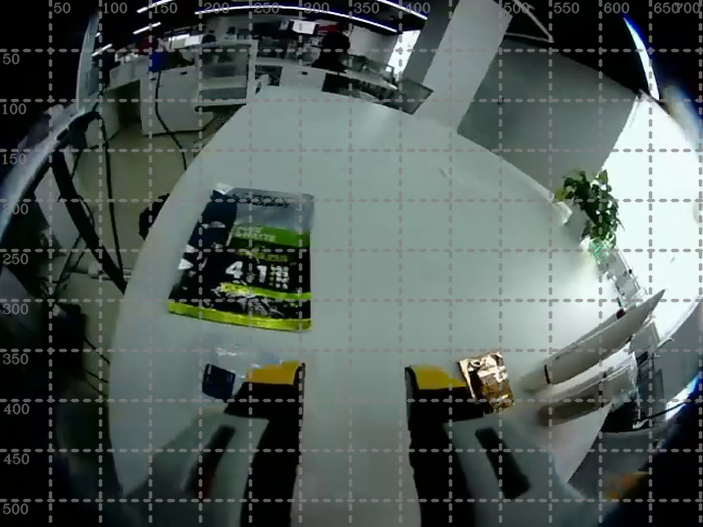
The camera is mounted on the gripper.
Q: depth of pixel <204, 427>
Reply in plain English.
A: It's 4.7 centimeters away.
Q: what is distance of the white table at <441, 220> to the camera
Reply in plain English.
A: The camera is 31.6 centimeters from the white table at <441, 220>.
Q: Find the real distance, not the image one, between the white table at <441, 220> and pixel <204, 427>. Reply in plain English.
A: My estimate is 33.8 centimeters.
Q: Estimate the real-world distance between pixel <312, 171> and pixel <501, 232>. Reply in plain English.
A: My estimate is 34.5 centimeters.
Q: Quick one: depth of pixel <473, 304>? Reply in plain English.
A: Estimated at 22.8 centimeters.
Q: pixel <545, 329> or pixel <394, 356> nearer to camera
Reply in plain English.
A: Pixel <394, 356> is nearer.
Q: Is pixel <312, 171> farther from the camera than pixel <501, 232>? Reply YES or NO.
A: NO
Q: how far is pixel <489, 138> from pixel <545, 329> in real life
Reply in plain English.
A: ~344.2 centimeters
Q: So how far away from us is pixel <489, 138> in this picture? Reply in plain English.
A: Pixel <489, 138> sits about 258.0 centimeters away.
